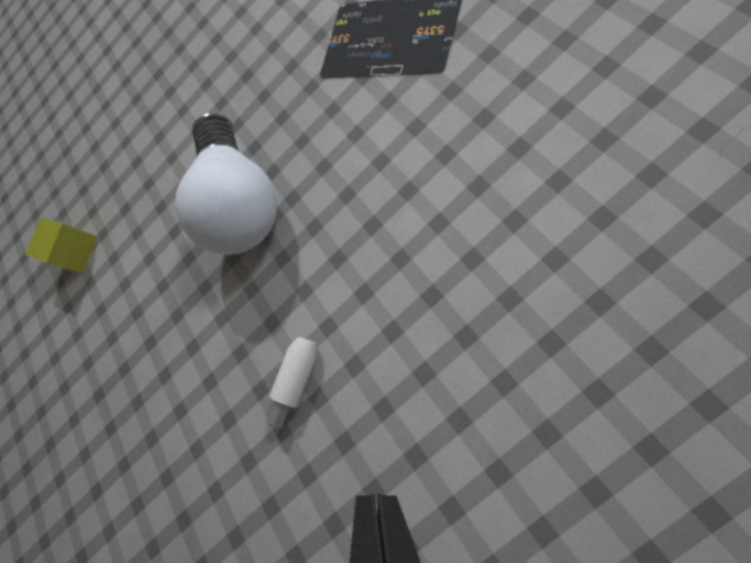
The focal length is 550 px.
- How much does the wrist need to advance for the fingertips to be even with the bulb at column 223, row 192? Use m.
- 0.154 m
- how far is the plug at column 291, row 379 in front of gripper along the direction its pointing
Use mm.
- 137 mm
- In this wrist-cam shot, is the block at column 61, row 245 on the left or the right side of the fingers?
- Left
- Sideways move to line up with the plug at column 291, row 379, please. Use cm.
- 3.5 cm to the left
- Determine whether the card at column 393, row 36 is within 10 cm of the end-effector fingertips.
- No
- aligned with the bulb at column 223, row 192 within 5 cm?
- No
